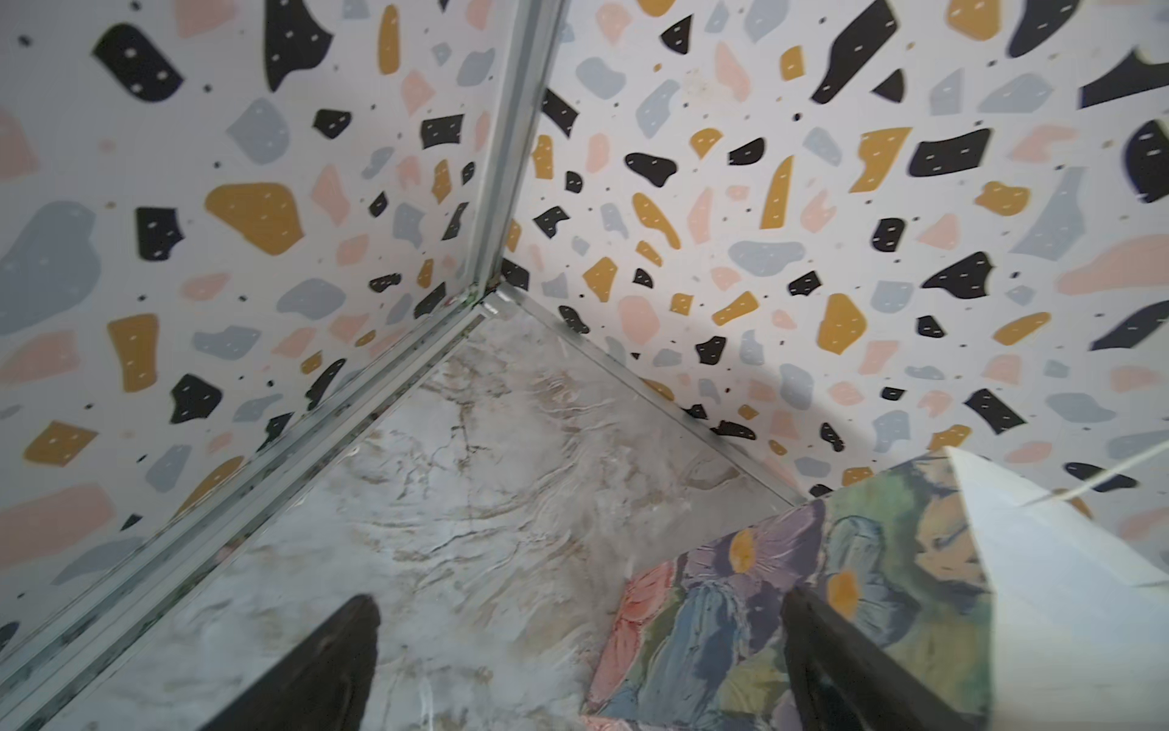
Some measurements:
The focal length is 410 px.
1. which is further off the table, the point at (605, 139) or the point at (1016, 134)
The point at (1016, 134)
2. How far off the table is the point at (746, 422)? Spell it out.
Twenty-two millimetres
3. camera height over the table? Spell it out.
Three hundred sixty millimetres
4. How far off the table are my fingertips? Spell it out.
Two hundred sixty millimetres
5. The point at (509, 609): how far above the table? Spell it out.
Zero millimetres
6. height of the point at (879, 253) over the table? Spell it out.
Two hundred forty-eight millimetres
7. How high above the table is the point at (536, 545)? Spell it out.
Zero millimetres
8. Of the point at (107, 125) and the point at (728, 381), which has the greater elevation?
The point at (107, 125)
